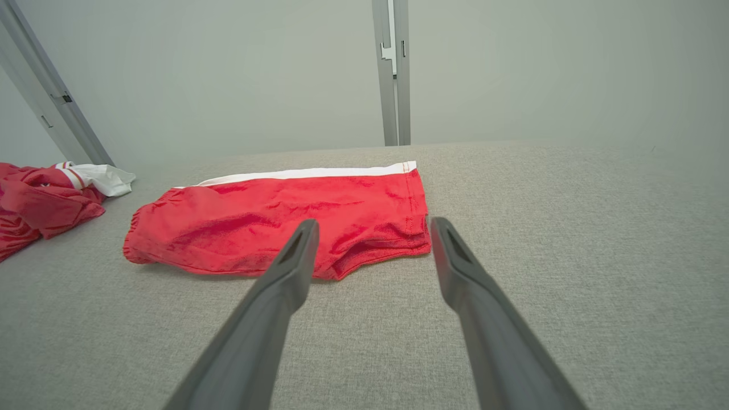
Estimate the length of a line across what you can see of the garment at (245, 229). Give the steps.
Real size ≈ 29.6 cm
Edges: (125, 238), (426, 216)
Size in pixels = √((426 - 125)² + (238 - 216)²) = 302 px
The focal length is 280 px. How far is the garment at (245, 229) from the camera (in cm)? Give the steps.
Distance from the camera = focal length × real size / size in pixels = 280 × 29.6 / 302 = 27.4 cm
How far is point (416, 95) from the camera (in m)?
0.734
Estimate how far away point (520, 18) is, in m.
0.609
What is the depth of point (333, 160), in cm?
47.1
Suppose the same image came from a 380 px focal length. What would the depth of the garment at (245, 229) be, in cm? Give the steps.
Distance from the camera = focal length × real size / size in pixels = 380 × 29.6 / 302 = 37.2 cm
